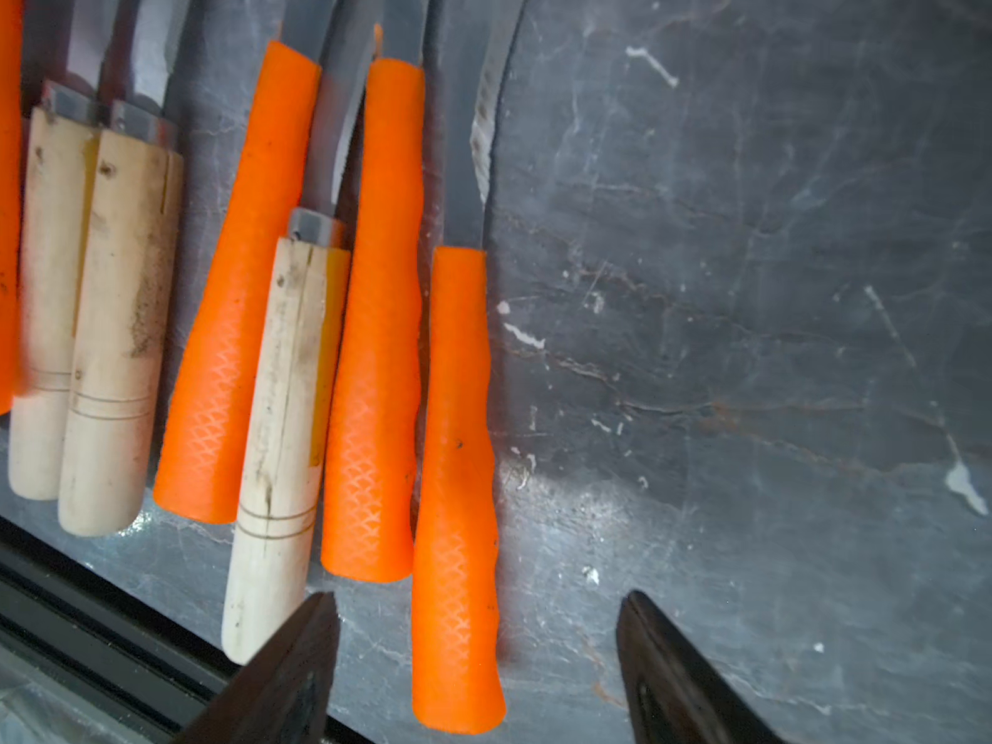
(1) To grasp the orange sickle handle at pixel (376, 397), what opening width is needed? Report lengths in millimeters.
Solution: 21
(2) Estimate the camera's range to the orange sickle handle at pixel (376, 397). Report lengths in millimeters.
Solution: 127
